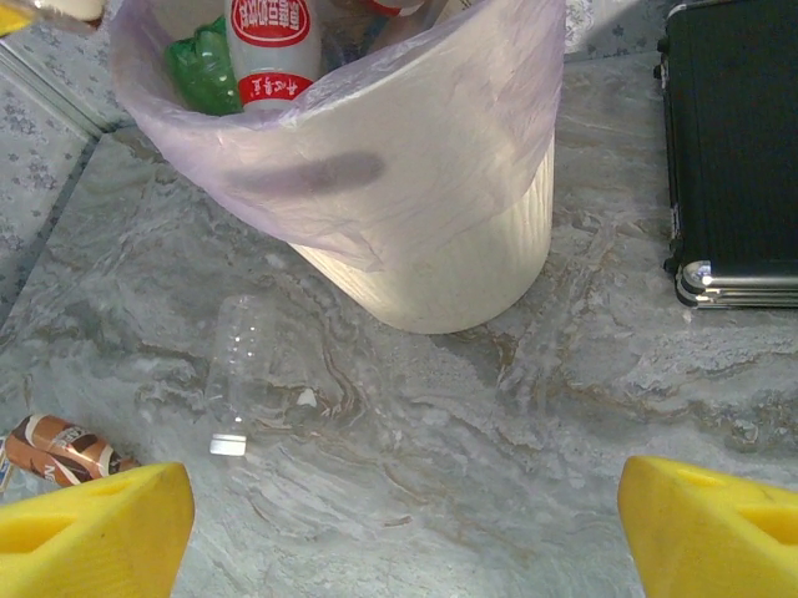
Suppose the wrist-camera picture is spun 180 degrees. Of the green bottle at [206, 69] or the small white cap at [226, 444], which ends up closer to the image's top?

the small white cap

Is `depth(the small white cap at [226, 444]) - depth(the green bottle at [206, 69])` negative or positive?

positive

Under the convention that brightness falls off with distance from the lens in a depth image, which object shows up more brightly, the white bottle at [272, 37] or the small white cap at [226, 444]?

the white bottle

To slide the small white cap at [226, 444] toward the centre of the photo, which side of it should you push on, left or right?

left

